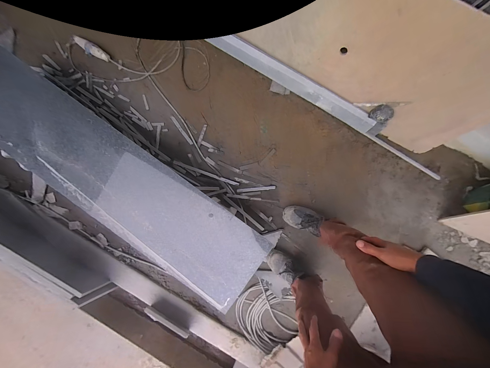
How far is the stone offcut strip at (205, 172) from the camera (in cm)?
110.9
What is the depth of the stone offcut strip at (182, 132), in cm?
110.9
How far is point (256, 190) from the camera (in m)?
1.10
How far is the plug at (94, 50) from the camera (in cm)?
111.1
